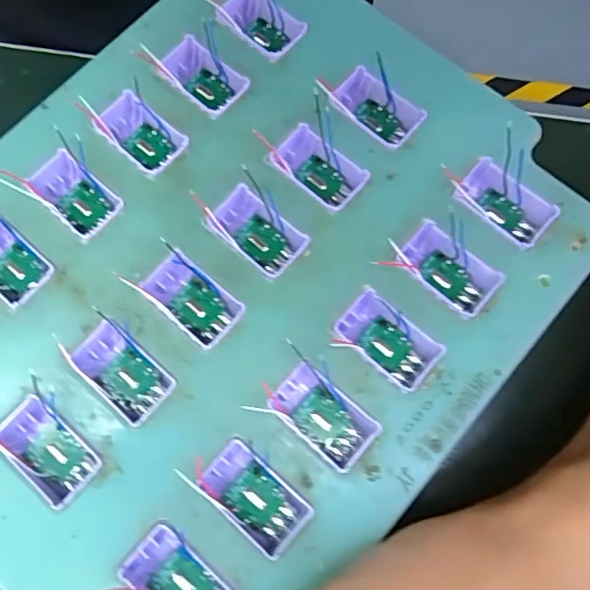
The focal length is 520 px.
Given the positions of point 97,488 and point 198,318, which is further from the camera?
point 198,318

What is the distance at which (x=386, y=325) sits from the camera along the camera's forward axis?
18.0cm

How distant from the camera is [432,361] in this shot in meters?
0.172

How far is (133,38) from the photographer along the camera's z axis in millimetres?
191

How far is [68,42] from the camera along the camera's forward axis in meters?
0.366

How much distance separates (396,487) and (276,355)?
0.171 ft

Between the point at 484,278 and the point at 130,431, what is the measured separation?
125 millimetres

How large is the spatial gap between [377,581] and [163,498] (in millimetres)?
62

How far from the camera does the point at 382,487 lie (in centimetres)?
15.8

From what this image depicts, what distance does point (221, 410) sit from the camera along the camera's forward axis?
15.9 cm

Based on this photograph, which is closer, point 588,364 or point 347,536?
point 347,536

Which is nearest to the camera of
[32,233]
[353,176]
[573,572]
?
[573,572]

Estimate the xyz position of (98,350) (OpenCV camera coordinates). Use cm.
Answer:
(-6.6, 1.9, 16.6)

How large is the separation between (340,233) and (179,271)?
56 millimetres

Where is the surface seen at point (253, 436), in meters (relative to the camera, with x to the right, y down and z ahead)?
(-0.014, 0.043, 0.158)

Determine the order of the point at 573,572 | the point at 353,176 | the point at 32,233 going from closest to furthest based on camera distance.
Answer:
the point at 573,572 → the point at 32,233 → the point at 353,176

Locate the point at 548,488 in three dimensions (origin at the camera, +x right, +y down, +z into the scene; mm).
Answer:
(68, 54, 155)

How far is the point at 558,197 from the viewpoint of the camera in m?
0.192

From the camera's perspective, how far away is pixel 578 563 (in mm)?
144

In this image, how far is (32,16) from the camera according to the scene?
0.370m

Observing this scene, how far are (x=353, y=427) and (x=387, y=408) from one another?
0.044 ft
